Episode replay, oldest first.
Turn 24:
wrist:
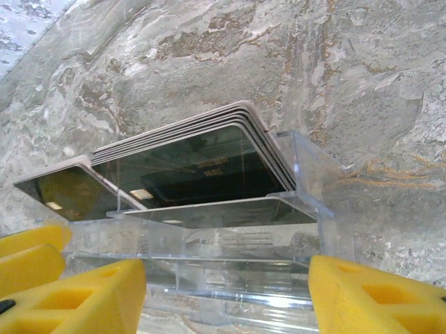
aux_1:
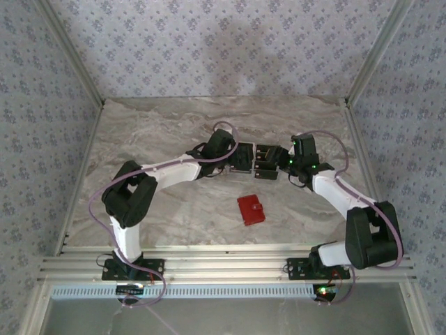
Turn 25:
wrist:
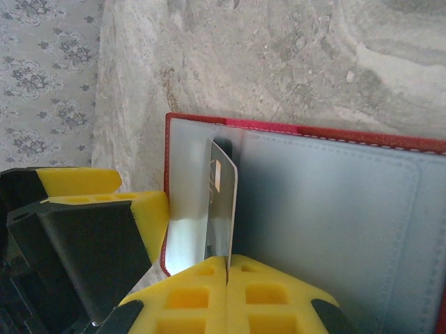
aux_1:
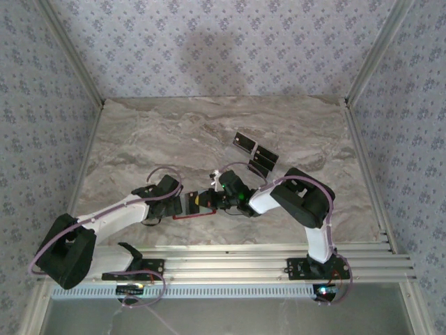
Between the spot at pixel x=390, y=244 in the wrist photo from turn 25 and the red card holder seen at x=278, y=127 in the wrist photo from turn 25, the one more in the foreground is the spot at pixel x=390, y=244 in the wrist photo from turn 25.
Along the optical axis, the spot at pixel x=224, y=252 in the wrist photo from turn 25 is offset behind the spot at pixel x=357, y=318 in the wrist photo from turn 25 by 2cm.
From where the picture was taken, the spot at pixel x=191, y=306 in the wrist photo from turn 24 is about 23cm away.
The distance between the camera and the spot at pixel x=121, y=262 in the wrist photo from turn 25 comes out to 13cm.
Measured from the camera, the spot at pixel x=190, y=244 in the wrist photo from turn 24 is 23cm away.
